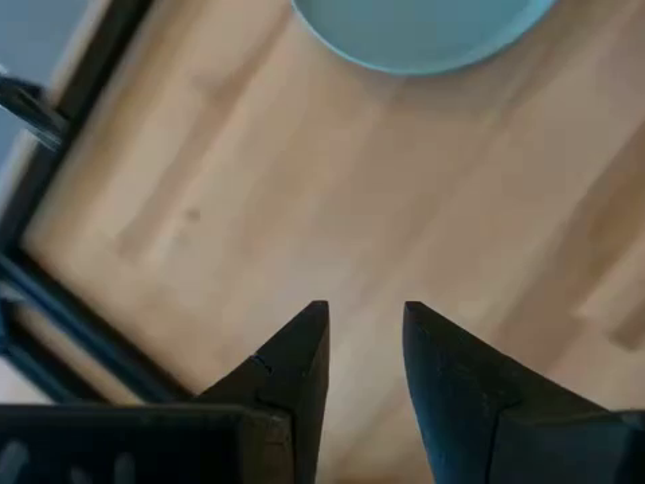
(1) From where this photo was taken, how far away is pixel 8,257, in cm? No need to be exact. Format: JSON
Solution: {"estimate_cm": 35}
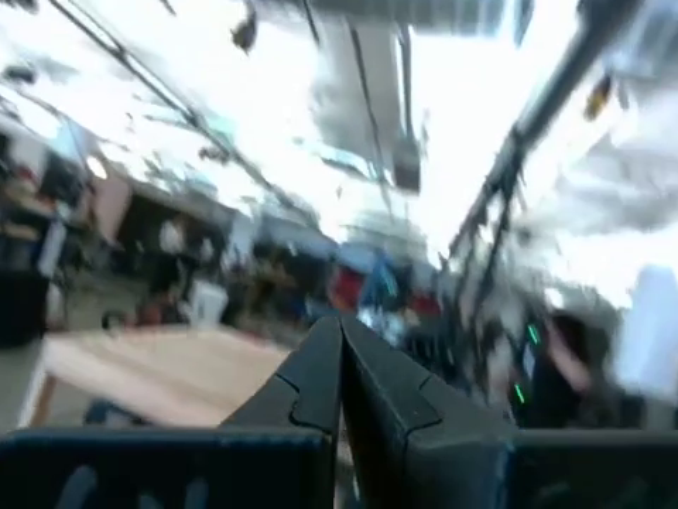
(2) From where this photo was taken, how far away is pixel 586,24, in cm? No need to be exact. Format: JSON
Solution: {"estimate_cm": 229}
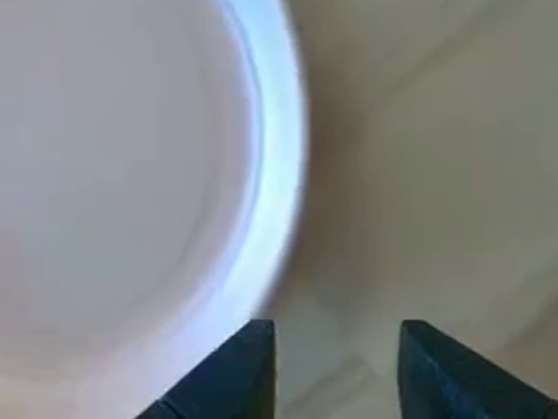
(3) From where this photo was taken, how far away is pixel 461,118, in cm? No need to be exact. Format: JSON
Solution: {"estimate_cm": 19}
